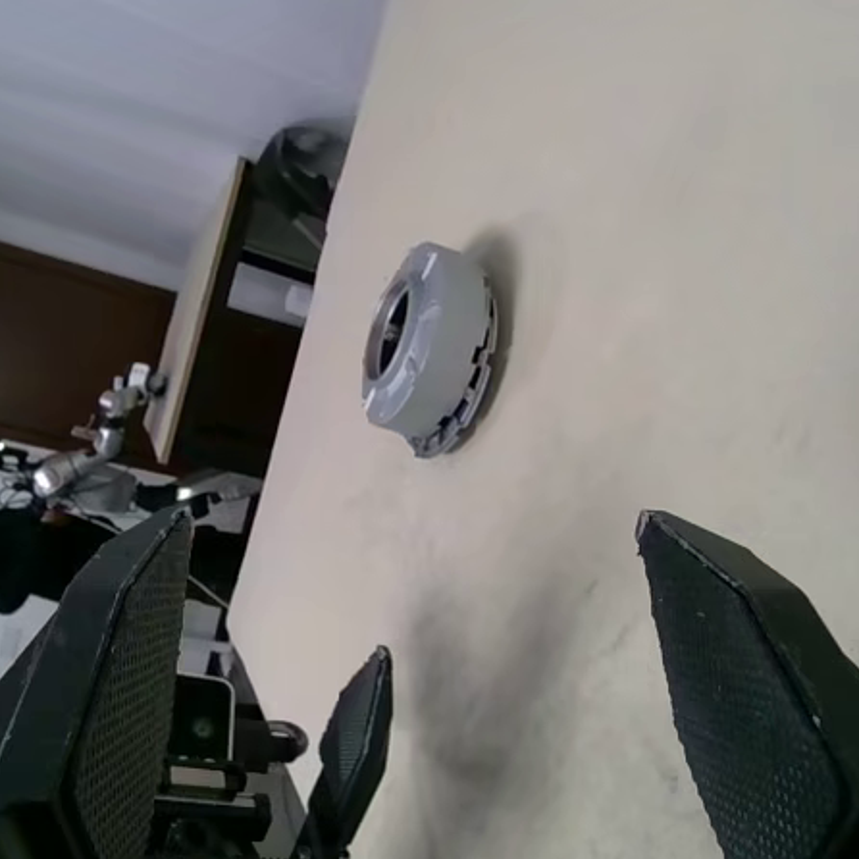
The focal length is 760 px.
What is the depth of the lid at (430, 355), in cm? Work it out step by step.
True span ≈ 9.5 cm
Opposite edges: (412, 446), (451, 249)
Span in pixels = √((451 - 412)² + (446 - 249)²) = 201 px
Distance from the camera = focal length × true span / span in pixels = 760 × 9.5 / 201 = 35.9 cm
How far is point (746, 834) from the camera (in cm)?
7.6
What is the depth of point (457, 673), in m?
0.30
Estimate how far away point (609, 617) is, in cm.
22.8
